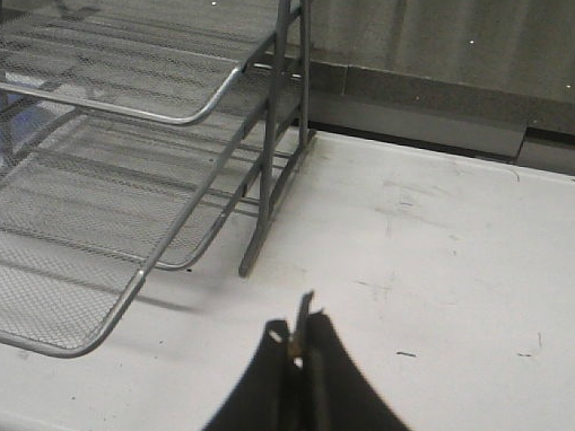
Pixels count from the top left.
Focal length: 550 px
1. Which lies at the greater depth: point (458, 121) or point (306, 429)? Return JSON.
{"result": "point (458, 121)"}
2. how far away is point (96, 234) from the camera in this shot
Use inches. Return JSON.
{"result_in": 20.6}
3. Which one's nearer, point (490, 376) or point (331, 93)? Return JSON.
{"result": "point (490, 376)"}
